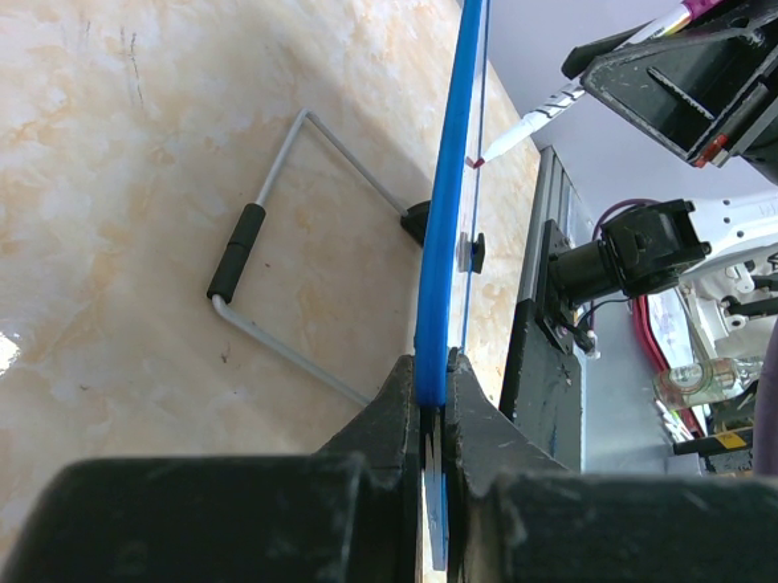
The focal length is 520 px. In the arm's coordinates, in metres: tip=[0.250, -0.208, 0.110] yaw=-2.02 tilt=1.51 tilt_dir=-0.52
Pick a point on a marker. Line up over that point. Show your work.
Marker: at (699, 7)
Going straight down, the gripper lands at: (229, 441)
Error right in the image: about 0.076 m
Error up in the image: about 0.195 m
Image right, in the arm's axes = (cos(yaw), sin(yaw)) = (cos(-2.02), sin(-2.02)) = (-0.434, -0.901)
Image up, in the arm's axes = (-sin(yaw), cos(yaw)) = (0.901, -0.434)
Move = error right * image right + error up * image up = 0.076 * (-0.434, -0.901) + 0.195 * (0.901, -0.434) = (0.143, -0.153) m
New position = tip + move = (0.250, -0.208) + (0.143, -0.153) = (0.393, -0.361) m
Length of the move = sqrt(0.143^2 + (-0.153)^2) = 0.209 m
Lined up to begin with (within 0.02 m)? 0.209 >= 0.02, so no
